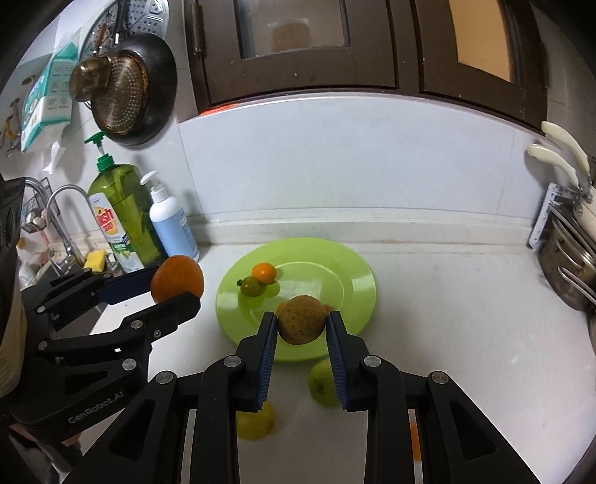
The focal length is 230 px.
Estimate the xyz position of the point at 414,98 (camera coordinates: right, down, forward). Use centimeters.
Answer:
(17.5, -24.4, 26.2)

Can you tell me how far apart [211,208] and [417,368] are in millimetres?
419

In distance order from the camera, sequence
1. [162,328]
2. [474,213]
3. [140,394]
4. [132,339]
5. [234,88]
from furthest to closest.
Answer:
[474,213] > [234,88] > [162,328] > [132,339] > [140,394]

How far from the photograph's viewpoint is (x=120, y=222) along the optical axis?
29.0cm

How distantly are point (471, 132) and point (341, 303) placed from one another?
1.112ft

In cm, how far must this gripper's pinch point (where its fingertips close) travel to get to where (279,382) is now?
13.9

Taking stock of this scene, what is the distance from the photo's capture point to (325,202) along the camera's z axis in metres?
0.374

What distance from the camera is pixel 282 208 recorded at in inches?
15.41

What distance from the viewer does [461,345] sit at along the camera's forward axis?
22.0 cm

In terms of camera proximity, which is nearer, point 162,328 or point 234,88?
point 162,328

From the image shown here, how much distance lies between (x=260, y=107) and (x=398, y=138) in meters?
0.208

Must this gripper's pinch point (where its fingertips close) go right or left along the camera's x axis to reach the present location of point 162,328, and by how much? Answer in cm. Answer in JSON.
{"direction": "left", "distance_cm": 7.8}

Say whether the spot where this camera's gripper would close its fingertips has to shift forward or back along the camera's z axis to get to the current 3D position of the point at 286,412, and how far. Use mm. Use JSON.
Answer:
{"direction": "forward", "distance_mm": 65}

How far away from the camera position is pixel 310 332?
113 millimetres

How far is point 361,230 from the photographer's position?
38.1 cm

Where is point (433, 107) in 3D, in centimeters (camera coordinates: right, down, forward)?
(19.2, -21.7, 24.2)

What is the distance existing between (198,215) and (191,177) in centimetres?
8.1

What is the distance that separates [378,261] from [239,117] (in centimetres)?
31.5

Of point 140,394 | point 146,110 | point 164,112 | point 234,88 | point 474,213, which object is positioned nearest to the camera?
point 140,394

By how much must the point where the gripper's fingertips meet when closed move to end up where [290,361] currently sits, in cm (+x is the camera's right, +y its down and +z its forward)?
(-1.2, 7.5, 9.5)

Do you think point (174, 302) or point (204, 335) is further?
point (204, 335)

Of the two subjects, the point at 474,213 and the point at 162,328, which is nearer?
the point at 162,328

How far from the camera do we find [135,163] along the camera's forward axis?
1.140 feet

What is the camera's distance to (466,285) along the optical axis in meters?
0.291

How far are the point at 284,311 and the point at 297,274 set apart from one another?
22.6cm

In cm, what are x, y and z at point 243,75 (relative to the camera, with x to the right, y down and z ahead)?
(-10.0, -31.3, 29.6)

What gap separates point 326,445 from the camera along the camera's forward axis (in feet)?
0.533
